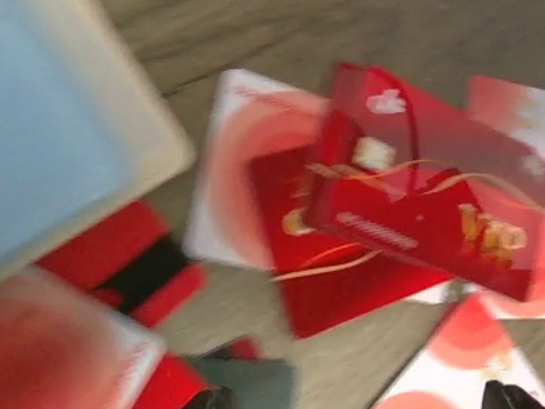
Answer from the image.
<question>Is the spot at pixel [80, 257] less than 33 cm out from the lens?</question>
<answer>yep</answer>
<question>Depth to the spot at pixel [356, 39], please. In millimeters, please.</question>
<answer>Maybe 190 mm.</answer>
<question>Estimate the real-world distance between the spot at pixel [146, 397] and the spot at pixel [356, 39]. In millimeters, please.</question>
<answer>Best guess: 121 mm.</answer>
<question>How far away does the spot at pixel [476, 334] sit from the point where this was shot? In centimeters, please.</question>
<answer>Depth: 19.6 cm.</answer>
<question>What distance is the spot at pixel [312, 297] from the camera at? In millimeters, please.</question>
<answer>Somewhere near 176 mm.</answer>
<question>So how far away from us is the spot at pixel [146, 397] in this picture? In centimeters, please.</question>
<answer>15.6 cm.</answer>
